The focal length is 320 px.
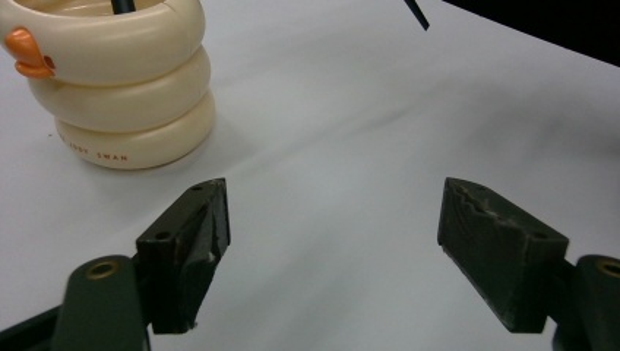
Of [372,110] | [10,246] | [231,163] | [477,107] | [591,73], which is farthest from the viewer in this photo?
[591,73]

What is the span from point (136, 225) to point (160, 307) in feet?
0.443

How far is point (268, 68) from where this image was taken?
1.064 ft

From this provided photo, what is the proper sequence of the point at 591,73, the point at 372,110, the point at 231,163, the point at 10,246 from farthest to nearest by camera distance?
the point at 591,73 > the point at 372,110 > the point at 231,163 > the point at 10,246

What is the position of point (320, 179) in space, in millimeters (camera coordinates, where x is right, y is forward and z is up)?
(8, 231, -2)

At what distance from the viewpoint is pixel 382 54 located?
0.378m

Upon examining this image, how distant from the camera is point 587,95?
0.371 metres

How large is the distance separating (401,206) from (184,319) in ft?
0.586

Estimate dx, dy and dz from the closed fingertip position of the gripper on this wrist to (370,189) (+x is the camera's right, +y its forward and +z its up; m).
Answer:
(0.034, 0.116, -0.002)

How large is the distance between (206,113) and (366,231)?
0.451ft

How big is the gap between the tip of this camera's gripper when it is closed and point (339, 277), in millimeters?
85

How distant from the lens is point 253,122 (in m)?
0.263

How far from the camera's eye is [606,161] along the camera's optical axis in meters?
0.291

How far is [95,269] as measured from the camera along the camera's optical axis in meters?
0.065

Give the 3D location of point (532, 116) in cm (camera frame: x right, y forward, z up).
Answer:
(23.2, 32.8, 6.2)

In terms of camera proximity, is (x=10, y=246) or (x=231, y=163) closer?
(x=10, y=246)

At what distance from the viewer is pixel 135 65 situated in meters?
0.158

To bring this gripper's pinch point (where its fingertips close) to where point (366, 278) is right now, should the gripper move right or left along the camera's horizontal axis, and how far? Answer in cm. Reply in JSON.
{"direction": "right", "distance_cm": 2.3}

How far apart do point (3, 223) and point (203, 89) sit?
13.4 cm

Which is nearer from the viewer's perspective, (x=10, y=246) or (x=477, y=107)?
(x=10, y=246)

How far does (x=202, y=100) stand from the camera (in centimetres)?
21.7

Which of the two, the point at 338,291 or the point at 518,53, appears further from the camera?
the point at 518,53

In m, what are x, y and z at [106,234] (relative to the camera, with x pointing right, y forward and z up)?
(-0.116, 0.178, -0.033)

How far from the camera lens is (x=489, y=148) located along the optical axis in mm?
282

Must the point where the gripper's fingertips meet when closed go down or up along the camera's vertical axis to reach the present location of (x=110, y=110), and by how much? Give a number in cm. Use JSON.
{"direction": "up", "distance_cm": 4.3}

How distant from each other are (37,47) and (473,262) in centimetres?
19.7

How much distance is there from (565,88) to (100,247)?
49.1 centimetres
